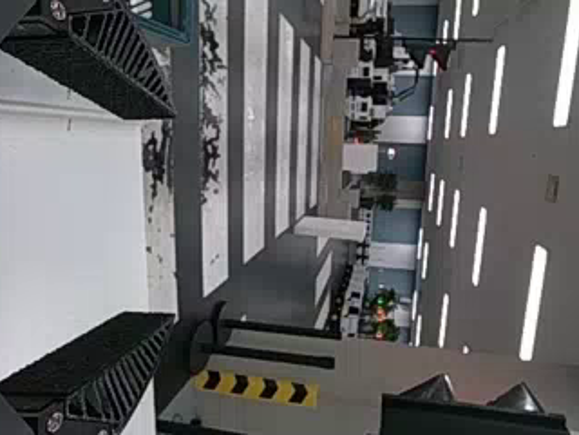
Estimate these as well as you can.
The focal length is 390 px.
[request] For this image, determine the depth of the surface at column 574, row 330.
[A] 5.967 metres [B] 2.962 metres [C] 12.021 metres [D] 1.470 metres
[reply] [B]
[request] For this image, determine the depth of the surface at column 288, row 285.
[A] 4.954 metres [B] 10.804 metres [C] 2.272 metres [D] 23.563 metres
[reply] [A]
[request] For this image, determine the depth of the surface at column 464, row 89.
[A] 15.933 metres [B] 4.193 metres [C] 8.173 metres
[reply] [C]
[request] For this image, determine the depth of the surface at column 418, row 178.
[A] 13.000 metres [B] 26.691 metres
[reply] [A]
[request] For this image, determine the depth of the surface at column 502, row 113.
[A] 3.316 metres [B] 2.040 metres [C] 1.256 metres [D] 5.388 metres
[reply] [D]
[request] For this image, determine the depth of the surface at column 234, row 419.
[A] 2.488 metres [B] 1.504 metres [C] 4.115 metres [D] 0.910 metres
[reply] [A]
